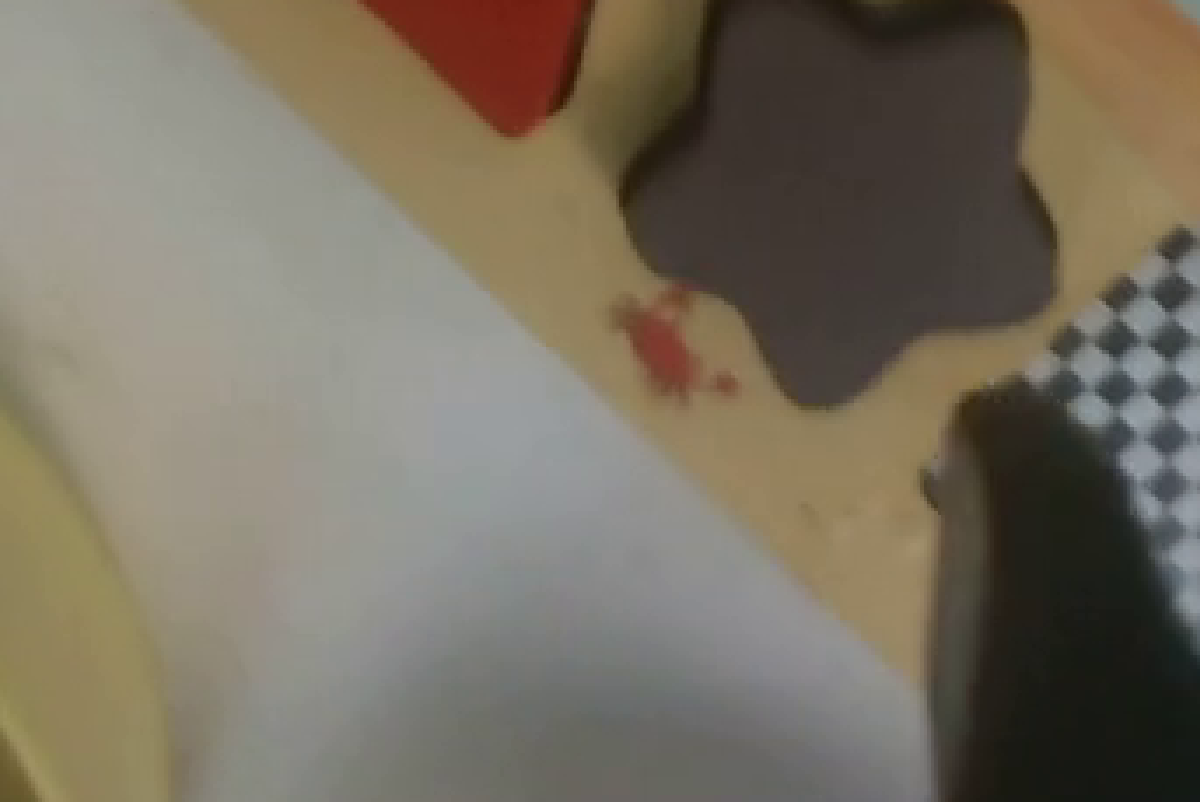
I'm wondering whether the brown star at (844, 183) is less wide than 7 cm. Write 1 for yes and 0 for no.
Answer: 1
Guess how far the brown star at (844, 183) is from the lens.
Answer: Maybe 17.2 cm.
